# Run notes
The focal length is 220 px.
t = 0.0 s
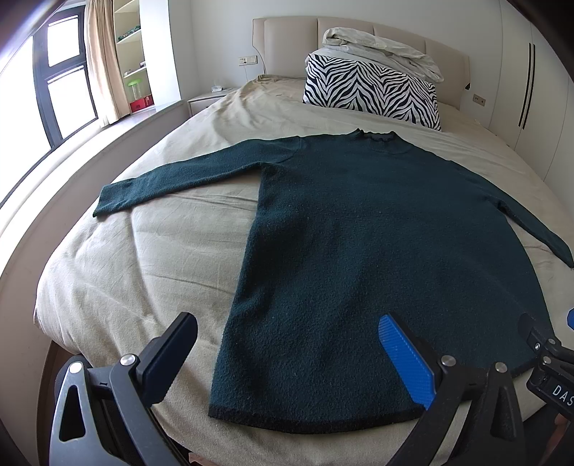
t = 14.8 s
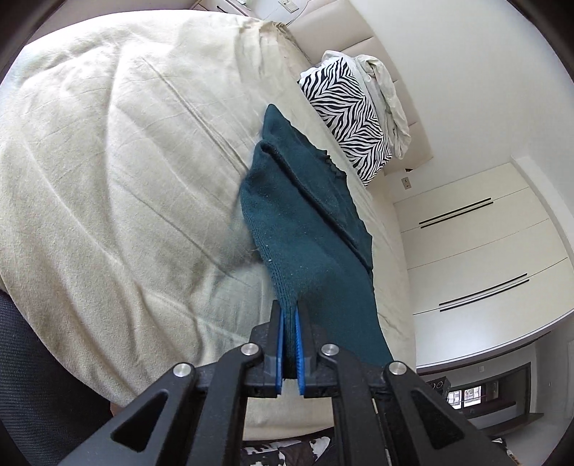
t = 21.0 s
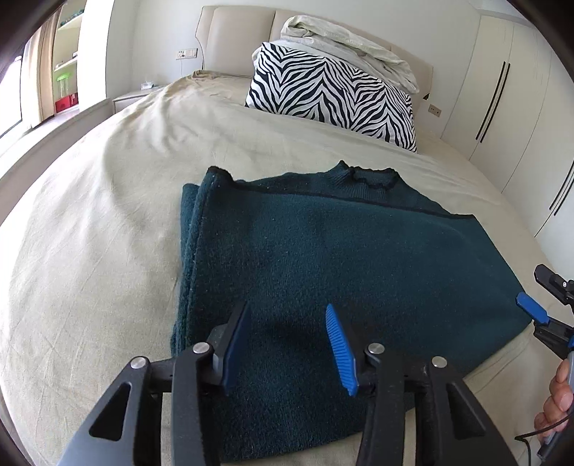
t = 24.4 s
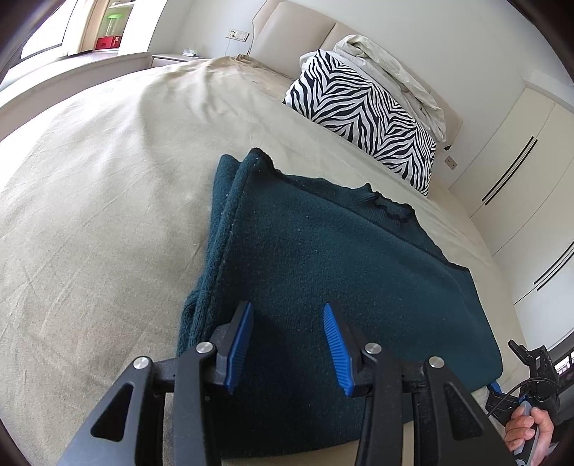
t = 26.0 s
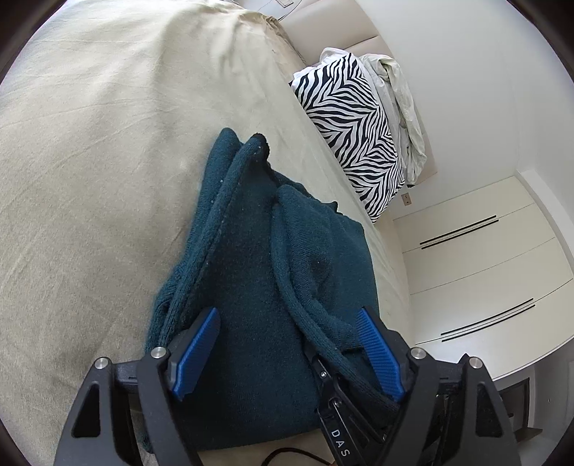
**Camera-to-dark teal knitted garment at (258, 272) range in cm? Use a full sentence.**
Seen from the camera, the dark teal knitted garment at (258, 272) lies at a depth of 14.0 cm.

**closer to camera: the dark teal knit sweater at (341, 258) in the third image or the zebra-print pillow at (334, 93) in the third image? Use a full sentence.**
Looking at the dark teal knit sweater at (341, 258) in the third image and the zebra-print pillow at (334, 93) in the third image, the camera sits closer to the dark teal knit sweater.

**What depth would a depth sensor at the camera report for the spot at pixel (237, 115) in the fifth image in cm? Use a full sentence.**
The depth of the spot at pixel (237, 115) in the fifth image is 20.7 cm.

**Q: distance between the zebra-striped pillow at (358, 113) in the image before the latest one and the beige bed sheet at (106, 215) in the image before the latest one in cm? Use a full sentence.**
The beige bed sheet at (106, 215) in the image before the latest one lies at a distance from the zebra-striped pillow at (358, 113) in the image before the latest one of about 62.7 cm.

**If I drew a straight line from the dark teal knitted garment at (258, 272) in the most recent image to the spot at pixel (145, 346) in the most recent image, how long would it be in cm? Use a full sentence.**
Going straight from the dark teal knitted garment at (258, 272) in the most recent image to the spot at pixel (145, 346) in the most recent image covers 8.3 cm.

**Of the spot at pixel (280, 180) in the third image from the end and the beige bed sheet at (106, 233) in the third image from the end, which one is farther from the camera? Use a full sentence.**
Of the two, the beige bed sheet at (106, 233) in the third image from the end and the spot at pixel (280, 180) in the third image from the end, the farther is the spot at pixel (280, 180) in the third image from the end.

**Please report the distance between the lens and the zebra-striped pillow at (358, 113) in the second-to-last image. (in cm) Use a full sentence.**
The distance from the camera to the zebra-striped pillow at (358, 113) in the second-to-last image is 54.1 cm.

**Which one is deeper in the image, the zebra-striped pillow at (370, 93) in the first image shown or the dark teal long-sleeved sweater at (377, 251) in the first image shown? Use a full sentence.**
Checking the dark teal long-sleeved sweater at (377, 251) in the first image shown against the zebra-striped pillow at (370, 93) in the first image shown, the farther from the camera turns out to be the zebra-striped pillow.

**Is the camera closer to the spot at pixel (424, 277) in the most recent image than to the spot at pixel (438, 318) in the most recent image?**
No.

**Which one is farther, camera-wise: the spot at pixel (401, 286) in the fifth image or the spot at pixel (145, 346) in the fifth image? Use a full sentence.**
Of the spot at pixel (401, 286) in the fifth image and the spot at pixel (145, 346) in the fifth image, the camera is farther from the spot at pixel (401, 286) in the fifth image.

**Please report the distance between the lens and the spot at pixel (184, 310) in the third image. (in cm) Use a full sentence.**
The spot at pixel (184, 310) in the third image is at a depth of 11.3 cm.

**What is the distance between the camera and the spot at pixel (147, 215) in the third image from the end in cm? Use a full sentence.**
The spot at pixel (147, 215) in the third image from the end lies at roughly 17.7 cm from the camera.

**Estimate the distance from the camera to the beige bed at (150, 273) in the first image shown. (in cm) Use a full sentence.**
Judging by eye, the beige bed at (150, 273) in the first image shown is 20.5 cm from the camera.

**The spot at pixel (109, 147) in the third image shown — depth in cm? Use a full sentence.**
The spot at pixel (109, 147) in the third image shown is at a depth of 26.0 cm.

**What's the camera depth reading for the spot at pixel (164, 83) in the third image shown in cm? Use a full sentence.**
Seen from the camera, the spot at pixel (164, 83) in the third image shown lies at a depth of 122.8 cm.

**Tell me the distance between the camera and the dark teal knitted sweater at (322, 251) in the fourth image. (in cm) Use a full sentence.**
The dark teal knitted sweater at (322, 251) in the fourth image has a depth from the camera of 16.5 cm.

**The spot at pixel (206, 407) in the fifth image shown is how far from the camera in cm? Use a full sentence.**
Relative to the camera, the spot at pixel (206, 407) in the fifth image shown sits at a depth of 7.8 cm.

